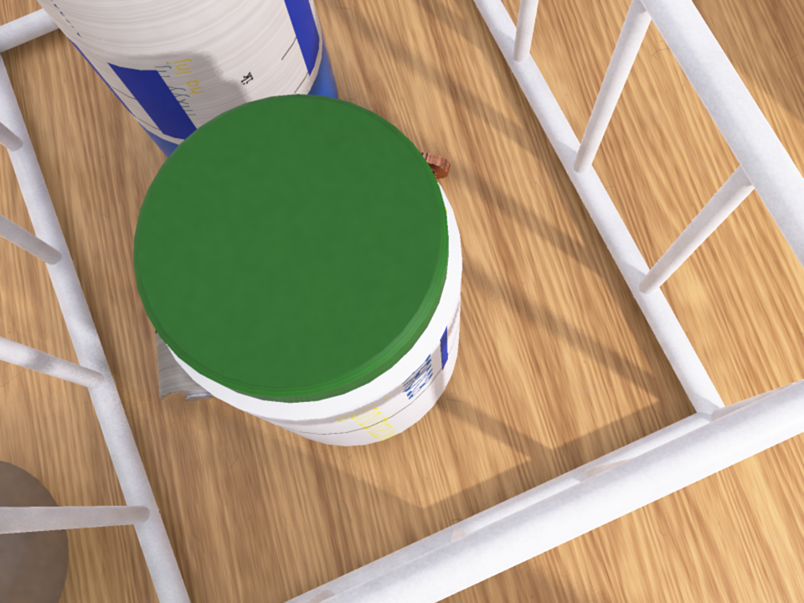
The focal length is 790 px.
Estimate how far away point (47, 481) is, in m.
0.290
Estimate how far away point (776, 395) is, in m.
0.163
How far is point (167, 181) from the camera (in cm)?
18.6
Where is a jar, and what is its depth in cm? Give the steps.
Location: (305, 268)
Edge pixels: (243, 410), (373, 112)
Size in pixels = sqrt((373 - 243)^2 + (410 - 112)^2) = 325 px
Physical size: about 7.8 cm
Depth = focal length * physical size / size in pixels = 790 * 7.8 / 325 = 19.0 cm
